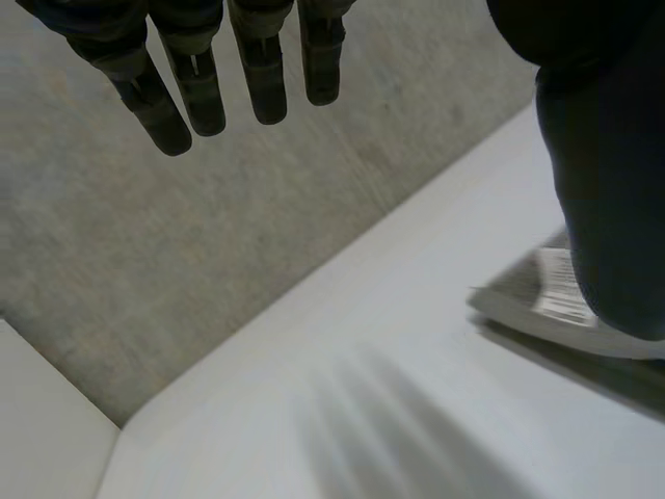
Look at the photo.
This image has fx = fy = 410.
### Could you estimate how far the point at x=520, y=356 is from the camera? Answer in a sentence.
The camera is 27.3 centimetres from the point at x=520, y=356.

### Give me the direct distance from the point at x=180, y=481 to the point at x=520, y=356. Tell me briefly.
Around 33.5 centimetres, point to point.

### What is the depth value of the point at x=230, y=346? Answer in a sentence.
The camera is 63.9 centimetres from the point at x=230, y=346.

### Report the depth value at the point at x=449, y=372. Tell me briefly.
Looks like 30.0 centimetres.

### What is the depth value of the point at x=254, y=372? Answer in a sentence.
It's about 50.4 centimetres away.

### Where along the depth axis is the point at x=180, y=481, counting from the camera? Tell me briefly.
Roughly 39.1 centimetres.

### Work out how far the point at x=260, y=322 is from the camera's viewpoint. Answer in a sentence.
It's roughly 64.6 centimetres from the lens.

